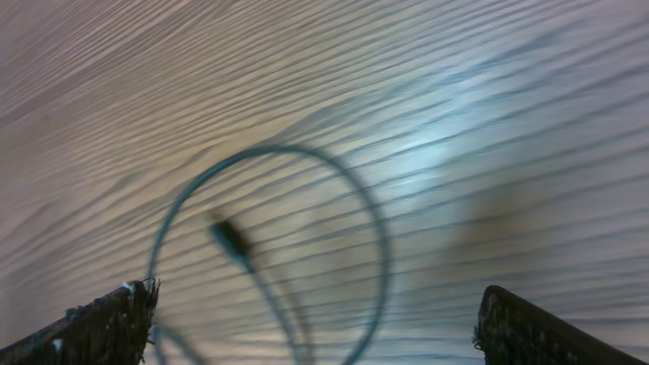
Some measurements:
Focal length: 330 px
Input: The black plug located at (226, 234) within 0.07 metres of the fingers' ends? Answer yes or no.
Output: no
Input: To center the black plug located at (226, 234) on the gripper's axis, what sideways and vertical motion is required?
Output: 0.060 metres to the left, then 0.045 metres down
